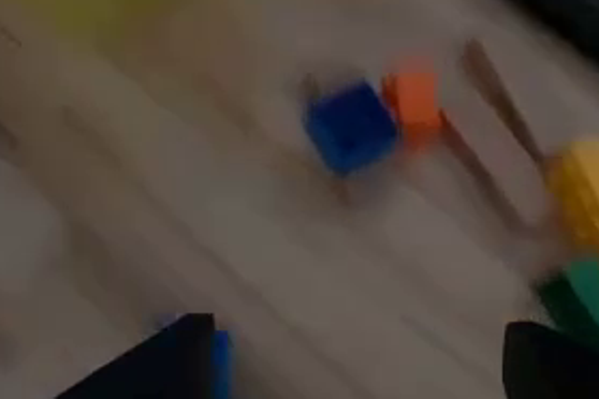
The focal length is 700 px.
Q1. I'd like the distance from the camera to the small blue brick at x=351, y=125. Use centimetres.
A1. 31.4 centimetres

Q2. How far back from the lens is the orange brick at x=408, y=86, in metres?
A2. 0.329 metres

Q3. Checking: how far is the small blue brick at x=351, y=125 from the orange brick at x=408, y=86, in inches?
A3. 1.5 inches

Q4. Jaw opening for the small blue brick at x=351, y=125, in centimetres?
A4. 3.5 centimetres

